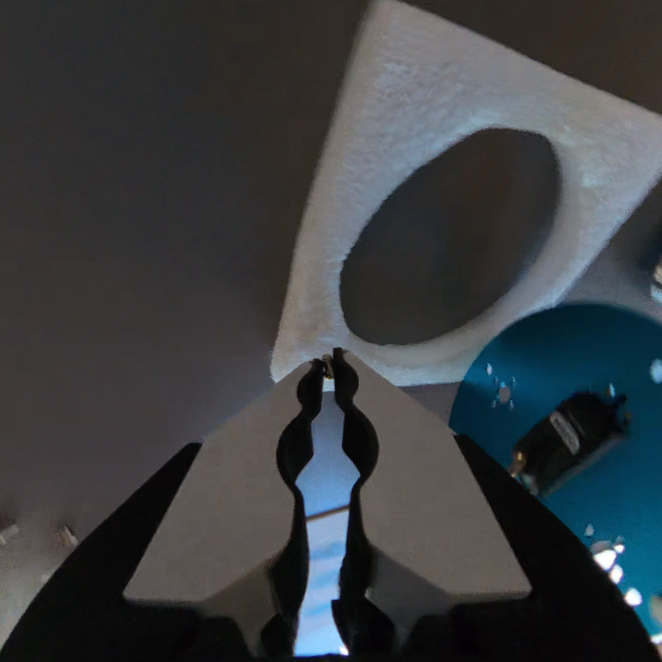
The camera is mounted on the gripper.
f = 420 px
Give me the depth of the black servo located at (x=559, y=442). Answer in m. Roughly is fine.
0.14 metres
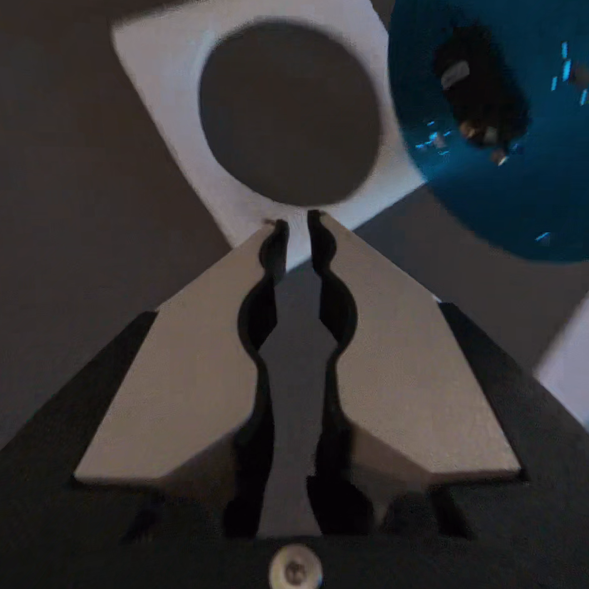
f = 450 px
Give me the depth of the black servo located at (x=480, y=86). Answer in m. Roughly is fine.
0.14 metres
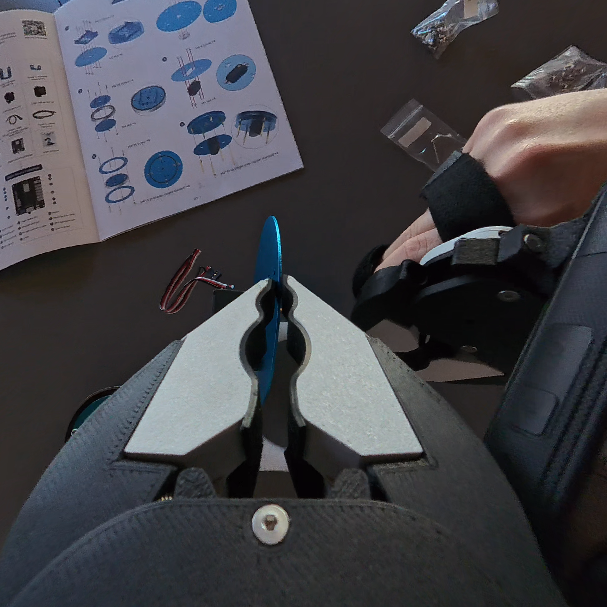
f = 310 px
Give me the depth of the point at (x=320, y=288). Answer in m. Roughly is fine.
0.27 metres
